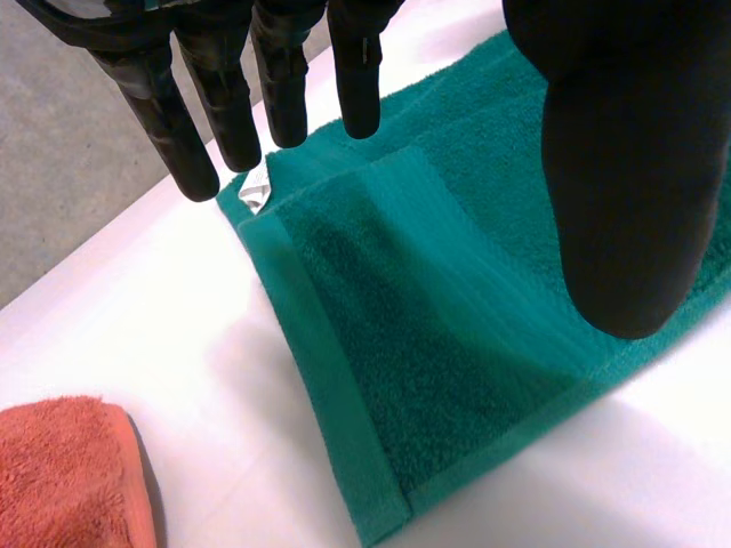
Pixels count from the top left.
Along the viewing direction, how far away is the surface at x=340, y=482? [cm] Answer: 15.6 centimetres.
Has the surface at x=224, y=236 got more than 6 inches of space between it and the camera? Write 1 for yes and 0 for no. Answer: 1
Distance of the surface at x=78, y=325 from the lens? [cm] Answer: 37.5 centimetres.
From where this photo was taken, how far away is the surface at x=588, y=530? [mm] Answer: 119 millimetres.
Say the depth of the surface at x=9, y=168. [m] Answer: 0.530 metres.
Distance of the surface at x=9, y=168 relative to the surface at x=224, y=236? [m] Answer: 0.369 metres.
